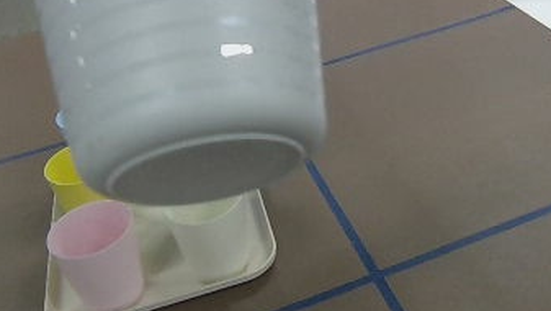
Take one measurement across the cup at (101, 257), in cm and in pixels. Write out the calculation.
True span ~ 6.7 cm
Edges: (59, 267), (137, 249)
Span in the image = sqrt((137 - 59)**2 + (267 - 249)**2) = 80 px
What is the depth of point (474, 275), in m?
0.677
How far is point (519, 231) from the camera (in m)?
0.719
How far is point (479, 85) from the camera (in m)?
0.952
